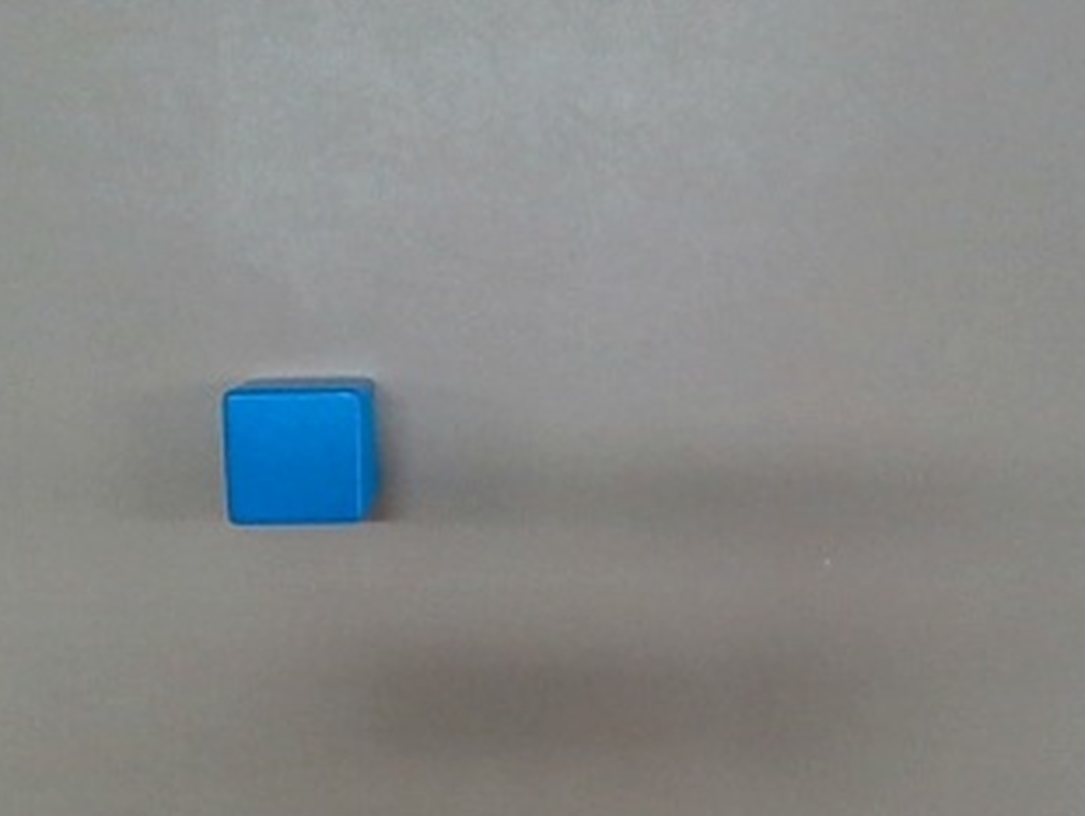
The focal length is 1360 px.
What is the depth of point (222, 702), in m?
0.559
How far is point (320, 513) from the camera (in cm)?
49.8
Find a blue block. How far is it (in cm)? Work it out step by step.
Location: (295, 436)
Endpoints: (225, 451), (376, 451)
Apparent size = 376 - 225 = 151 px
Physical size ≈ 5.5 cm
Distance from the camera = focal length · physical size / apparent size = 1360 · 5.5 / 151 = 49.5 cm
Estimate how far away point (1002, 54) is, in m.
0.516
